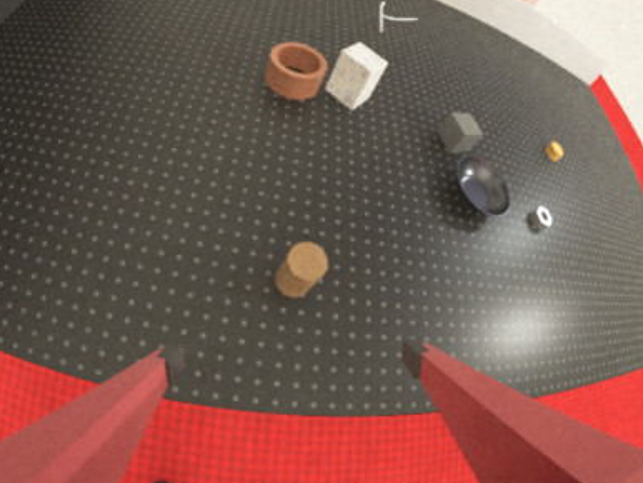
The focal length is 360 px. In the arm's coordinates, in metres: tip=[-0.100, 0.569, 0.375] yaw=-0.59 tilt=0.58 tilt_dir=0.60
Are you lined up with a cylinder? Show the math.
Cylinder: pixel (300, 268)
Going straight down, the gripper lands at: (232, 380)
Error right in the image ≈ 0.062 m
Error up in the image ≈ 0.112 m
Image right, in the arm's axes = (cos(yaw), sin(yaw)) = (cos(-0.59), sin(-0.59)) = (0.831, -0.556)
Image up, in the arm's axes = (-sin(yaw), cos(yaw)) = (0.556, 0.831)
Move = error right × image right + error up × image up = 0.062 × (0.831, -0.556) + 0.112 × (0.556, 0.831) = (0.114, 0.059) m
New position = tip + move = (-0.100, 0.569) + (0.114, 0.059) = (0.014, 0.628) m
Distance to move = √(0.114² + 0.059²) = 0.128 m
Lined up (within 0.02 m)? 0.128 ≥ 0.02, so no
